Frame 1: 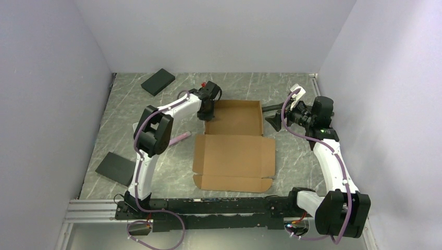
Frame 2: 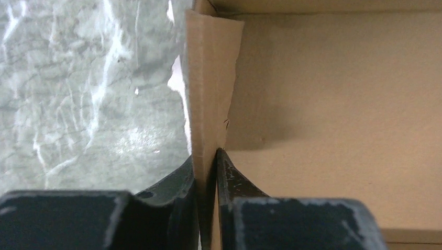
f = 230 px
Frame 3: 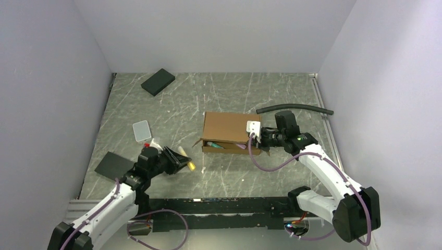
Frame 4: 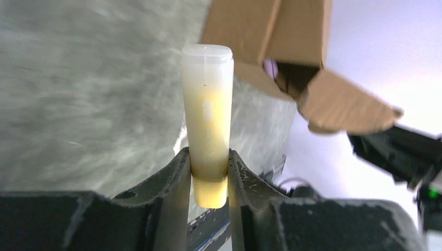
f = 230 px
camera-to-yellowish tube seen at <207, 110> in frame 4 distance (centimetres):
10.9
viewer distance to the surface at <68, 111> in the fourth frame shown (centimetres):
12.5
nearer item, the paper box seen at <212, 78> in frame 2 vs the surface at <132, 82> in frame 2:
paper box seen at <212, 78> in frame 2
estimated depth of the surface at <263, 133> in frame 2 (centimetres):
15.0
